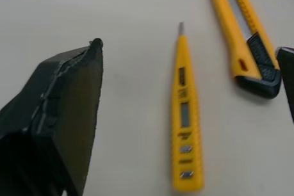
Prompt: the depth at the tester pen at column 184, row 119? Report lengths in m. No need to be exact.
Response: 0.17 m

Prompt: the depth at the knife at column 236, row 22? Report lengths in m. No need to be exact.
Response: 0.21 m

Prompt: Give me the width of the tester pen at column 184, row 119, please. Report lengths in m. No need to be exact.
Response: 0.02 m

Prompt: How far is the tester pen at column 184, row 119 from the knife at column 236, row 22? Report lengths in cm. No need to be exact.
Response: 10 cm

